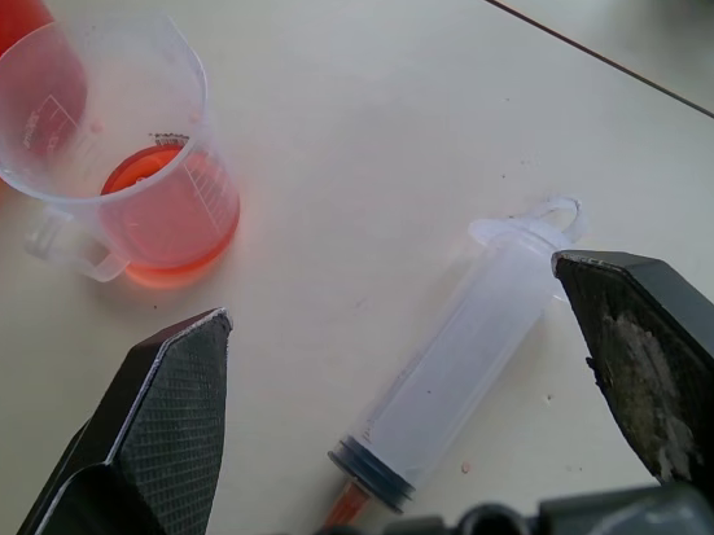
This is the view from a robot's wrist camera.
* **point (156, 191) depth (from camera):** 175 mm
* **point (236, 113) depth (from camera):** 266 mm
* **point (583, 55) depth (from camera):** 302 mm
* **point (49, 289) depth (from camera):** 229 mm
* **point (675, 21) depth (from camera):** 309 mm
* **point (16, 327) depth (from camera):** 223 mm
